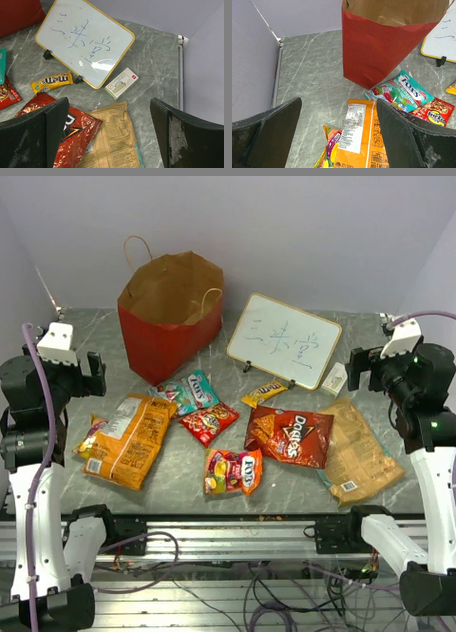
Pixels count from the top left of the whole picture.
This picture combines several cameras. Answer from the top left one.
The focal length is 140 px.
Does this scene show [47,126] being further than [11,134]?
Yes

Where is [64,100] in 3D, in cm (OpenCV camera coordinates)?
(-4.8, 1.7, 13.2)

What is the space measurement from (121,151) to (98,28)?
0.378 m

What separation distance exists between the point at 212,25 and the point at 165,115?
0.528m

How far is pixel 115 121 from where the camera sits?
0.412 metres

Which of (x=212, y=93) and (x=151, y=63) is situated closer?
(x=212, y=93)

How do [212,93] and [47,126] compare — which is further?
[212,93]

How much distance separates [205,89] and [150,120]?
7.95 inches

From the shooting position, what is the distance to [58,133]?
0.389 feet

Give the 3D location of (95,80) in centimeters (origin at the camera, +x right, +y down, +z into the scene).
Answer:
(-6.2, -1.0, 44.6)

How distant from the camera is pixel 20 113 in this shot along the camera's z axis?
1.252 feet

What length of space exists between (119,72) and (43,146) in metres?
0.429

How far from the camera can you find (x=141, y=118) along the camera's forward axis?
0.455 meters

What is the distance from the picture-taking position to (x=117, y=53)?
42.7 centimetres

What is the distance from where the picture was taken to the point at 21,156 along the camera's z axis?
2.84 inches

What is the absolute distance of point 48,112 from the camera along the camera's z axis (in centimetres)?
10.0

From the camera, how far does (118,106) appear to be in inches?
17.06

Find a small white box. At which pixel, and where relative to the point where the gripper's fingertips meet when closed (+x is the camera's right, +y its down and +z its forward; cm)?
(121, 83), offset (2.6, -1.6, 30.4)

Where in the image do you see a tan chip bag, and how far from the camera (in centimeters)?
(112, 140), 39.0 centimeters
